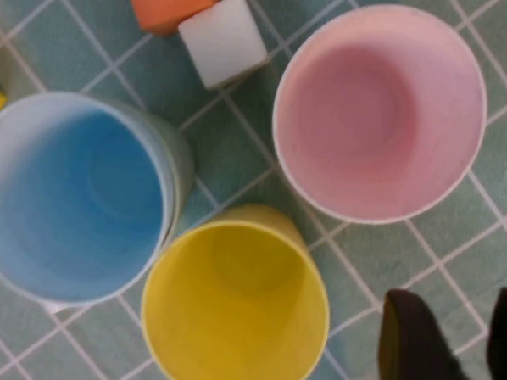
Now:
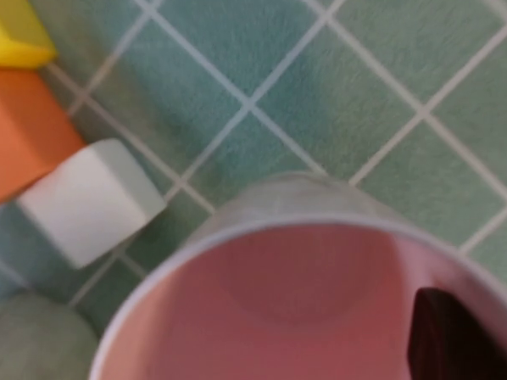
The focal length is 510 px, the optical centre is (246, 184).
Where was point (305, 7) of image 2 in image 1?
out of view
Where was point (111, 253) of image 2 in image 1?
[218, 93]
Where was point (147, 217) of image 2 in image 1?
[266, 55]
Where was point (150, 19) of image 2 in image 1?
out of view
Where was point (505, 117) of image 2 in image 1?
out of view
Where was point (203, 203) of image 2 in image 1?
hidden
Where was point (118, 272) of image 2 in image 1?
[220, 109]
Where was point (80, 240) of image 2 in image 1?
[215, 64]
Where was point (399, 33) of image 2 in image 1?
out of view
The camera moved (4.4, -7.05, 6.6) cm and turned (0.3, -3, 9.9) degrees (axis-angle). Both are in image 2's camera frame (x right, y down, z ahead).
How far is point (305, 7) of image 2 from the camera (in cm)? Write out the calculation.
In image 1: out of view, so can't triangulate
Depth ≈ 17.1 cm
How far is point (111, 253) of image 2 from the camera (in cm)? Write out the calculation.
In image 1: (218, 93)
Lens distortion: small
With the camera's turn undone = (218, 93) rotated by (-0.3, 3, -9.9) degrees = (230, 100)
Shift in y = 100 - 253 = -153 px
Pixels from centre = 100 - 184 = -84 px
Depth = (focal length × move down - pixels from centre × move ahead) / shift = (510 × (-7.05) - (-84) × 6.6) / (-153) = (-3595.5 - (-554.4)) / (-153) = -3041.1 / (-153) = 19.9 cm
